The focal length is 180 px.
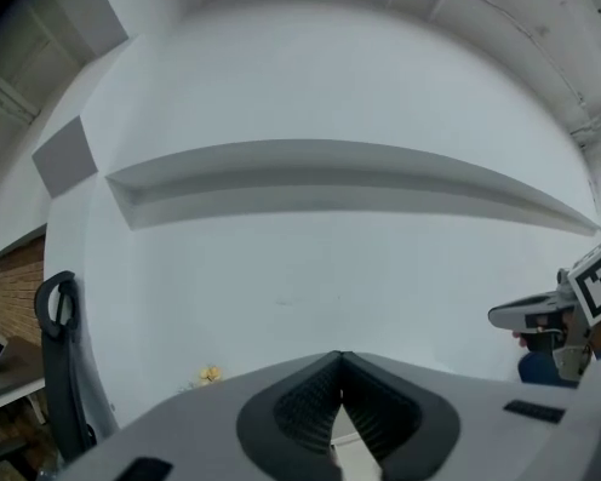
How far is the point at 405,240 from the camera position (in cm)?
58.8

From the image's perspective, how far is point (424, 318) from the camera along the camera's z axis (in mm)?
530

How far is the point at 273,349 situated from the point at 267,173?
22.80 inches

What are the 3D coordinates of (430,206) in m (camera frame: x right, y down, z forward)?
(0.512, -0.152, 0.618)

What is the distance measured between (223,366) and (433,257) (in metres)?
0.840

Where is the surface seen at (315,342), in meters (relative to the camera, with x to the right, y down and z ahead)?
(0.040, 0.320, 0.520)

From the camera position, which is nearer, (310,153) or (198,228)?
(310,153)

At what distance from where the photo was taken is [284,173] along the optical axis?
63.2 cm

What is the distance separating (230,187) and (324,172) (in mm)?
324

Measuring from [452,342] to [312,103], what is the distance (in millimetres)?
1004

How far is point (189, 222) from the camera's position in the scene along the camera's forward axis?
59.9 cm

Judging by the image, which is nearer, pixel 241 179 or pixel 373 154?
pixel 373 154

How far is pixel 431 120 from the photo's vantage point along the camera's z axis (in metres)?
0.500

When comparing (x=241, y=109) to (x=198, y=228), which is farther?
(x=198, y=228)

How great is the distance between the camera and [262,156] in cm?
54.6

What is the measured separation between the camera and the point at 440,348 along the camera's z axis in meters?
0.503

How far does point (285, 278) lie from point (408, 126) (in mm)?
634

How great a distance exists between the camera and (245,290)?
0.555 m

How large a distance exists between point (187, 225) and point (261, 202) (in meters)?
0.264

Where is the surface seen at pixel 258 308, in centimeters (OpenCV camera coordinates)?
(-13.4, 20.6, 54.3)

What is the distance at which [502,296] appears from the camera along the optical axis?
1.766 ft
